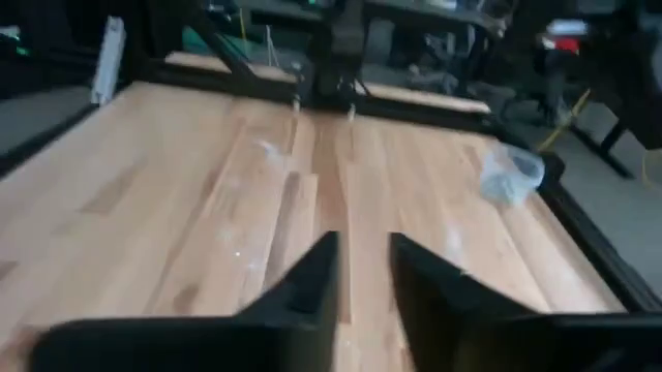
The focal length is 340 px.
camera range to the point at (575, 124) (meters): 3.250
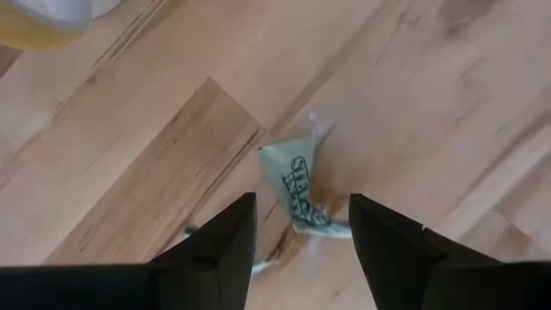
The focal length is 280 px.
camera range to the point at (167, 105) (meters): 0.139
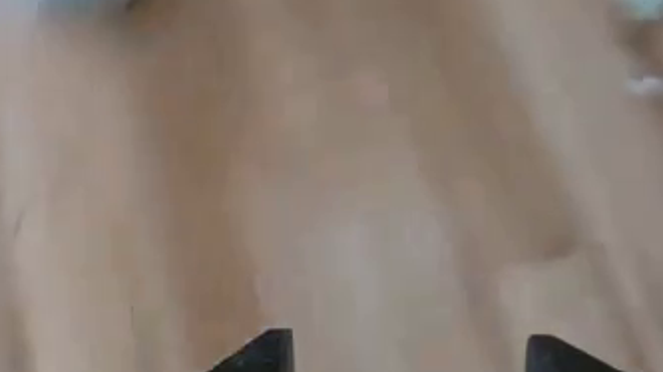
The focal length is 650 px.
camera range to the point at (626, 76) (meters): 0.272
